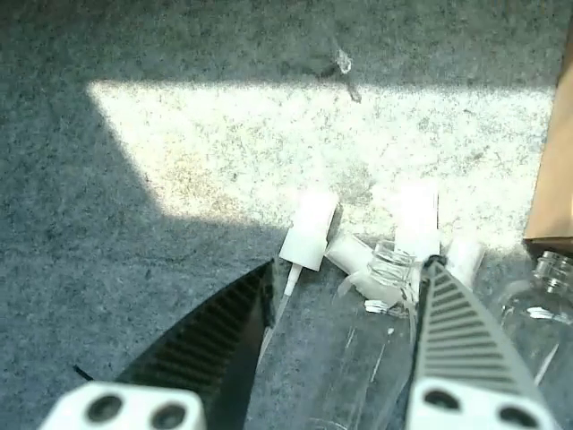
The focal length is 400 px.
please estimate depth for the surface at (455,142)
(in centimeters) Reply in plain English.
Looking through the camera, the surface at (455,142) is about 21.8 centimeters away.

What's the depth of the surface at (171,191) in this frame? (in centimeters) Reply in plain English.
The z-distance from the camera to the surface at (171,191) is 24.1 centimeters.

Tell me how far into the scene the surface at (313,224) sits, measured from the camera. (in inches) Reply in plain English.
Looking through the camera, the surface at (313,224) is about 8.5 inches away.

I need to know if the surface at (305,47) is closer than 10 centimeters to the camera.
no

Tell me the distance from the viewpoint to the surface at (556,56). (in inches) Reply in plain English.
From the lens, the surface at (556,56) is about 8.4 inches away.

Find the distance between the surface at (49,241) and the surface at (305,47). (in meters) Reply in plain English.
The straight-line distance between the surface at (49,241) and the surface at (305,47) is 0.195 meters.

